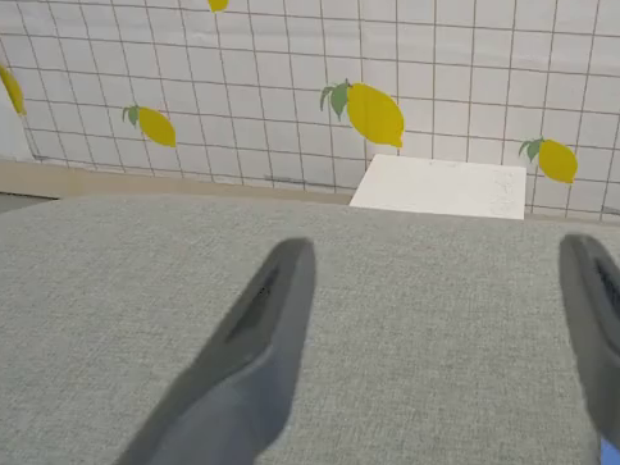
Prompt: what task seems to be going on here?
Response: not clear, the gripper is just open over a mostly bare surface

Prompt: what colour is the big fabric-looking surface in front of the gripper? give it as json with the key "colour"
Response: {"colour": "grey"}

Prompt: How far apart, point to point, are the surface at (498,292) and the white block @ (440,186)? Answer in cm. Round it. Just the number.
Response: 54

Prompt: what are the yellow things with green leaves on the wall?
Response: they're pictures of lemons.

